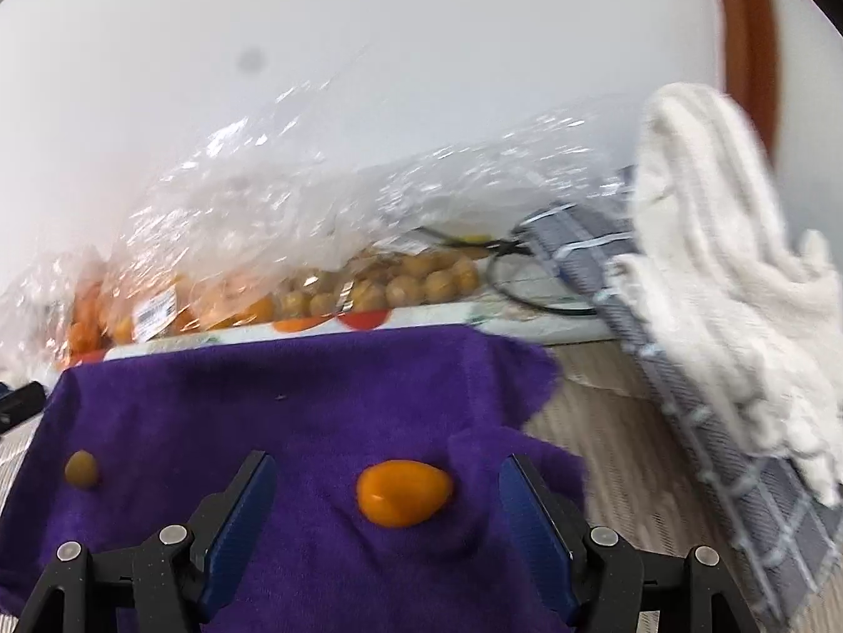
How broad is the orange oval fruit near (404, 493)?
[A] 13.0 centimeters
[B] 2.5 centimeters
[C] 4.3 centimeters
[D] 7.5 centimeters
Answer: [C] 4.3 centimeters
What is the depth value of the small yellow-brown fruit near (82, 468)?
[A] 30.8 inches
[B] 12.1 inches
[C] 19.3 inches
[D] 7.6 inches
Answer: [D] 7.6 inches
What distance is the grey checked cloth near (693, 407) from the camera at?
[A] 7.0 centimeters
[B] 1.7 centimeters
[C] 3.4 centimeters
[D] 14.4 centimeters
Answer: [D] 14.4 centimeters
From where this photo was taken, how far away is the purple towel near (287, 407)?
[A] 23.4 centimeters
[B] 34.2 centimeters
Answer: [A] 23.4 centimeters
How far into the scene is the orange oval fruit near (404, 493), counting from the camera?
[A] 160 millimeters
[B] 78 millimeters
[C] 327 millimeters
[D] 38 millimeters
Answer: [A] 160 millimeters
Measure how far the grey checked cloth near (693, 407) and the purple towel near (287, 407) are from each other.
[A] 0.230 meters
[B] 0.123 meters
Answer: [A] 0.230 meters
